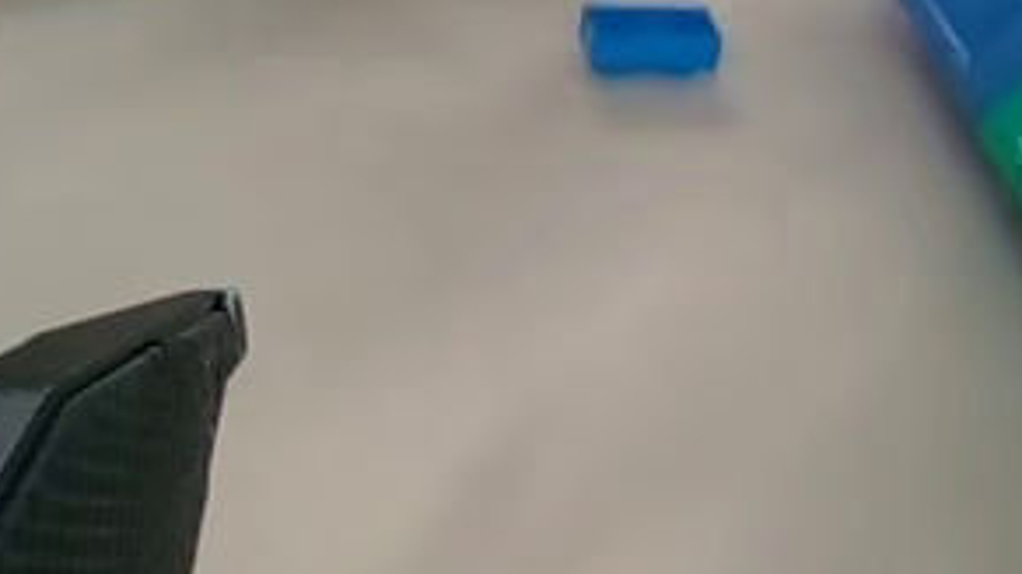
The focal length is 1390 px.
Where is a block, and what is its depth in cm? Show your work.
Location: (645, 40)
Opposite edges: (582, 40), (722, 40)
Apparent span = 722 - 582 = 140 px
True span ≈ 3.2 cm
Depth = focal length * true span / apparent span = 1390 * 3.2 / 140 = 31.8 cm
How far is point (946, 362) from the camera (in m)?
0.25
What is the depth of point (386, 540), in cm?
20.5
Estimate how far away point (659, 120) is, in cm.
30.7
